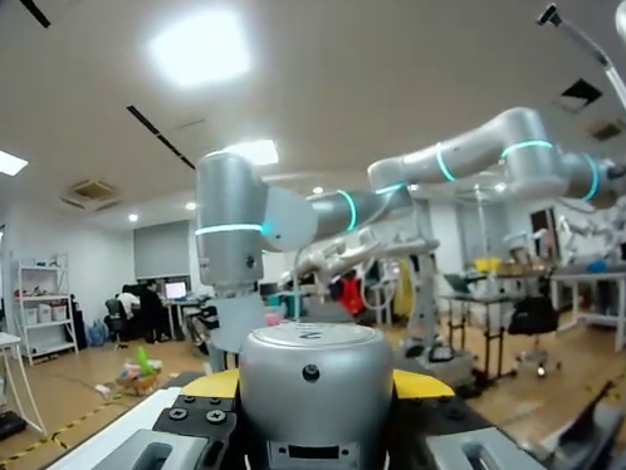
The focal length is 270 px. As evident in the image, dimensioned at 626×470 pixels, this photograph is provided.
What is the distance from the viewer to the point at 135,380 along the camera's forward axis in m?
1.76

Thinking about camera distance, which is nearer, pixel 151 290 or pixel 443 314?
pixel 443 314

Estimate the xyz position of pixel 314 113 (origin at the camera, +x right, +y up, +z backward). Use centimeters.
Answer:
(1.2, 126.6, -257.3)

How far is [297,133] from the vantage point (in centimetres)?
293.4

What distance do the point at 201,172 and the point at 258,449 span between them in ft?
1.16

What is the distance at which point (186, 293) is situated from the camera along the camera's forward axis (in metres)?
4.61

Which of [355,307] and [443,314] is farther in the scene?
[355,307]

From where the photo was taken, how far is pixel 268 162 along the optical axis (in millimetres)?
3575

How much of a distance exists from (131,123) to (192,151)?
93.8 centimetres

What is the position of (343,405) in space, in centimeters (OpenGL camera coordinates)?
(0.8, -4.7, -6.3)

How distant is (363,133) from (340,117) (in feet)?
1.57

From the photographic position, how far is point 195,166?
3312 millimetres

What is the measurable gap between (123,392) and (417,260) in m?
3.06

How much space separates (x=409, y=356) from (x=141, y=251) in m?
5.18

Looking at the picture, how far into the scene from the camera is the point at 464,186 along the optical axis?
429.6 cm

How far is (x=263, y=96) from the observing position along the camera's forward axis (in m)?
2.19

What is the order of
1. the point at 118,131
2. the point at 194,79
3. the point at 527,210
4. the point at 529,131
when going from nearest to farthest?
the point at 529,131 < the point at 194,79 < the point at 118,131 < the point at 527,210

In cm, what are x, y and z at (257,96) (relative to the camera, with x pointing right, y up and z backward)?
(-51.5, 128.2, -217.4)

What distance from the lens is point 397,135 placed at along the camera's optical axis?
10.001 ft

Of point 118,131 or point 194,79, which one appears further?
point 118,131

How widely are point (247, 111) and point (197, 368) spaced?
2899 millimetres

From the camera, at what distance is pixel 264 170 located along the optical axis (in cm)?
378.1

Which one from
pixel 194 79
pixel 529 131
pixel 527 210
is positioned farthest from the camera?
pixel 527 210
